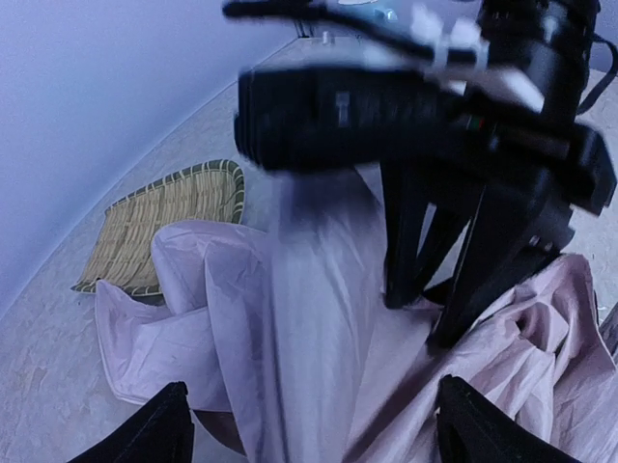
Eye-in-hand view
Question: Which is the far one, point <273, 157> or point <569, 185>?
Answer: point <569, 185>

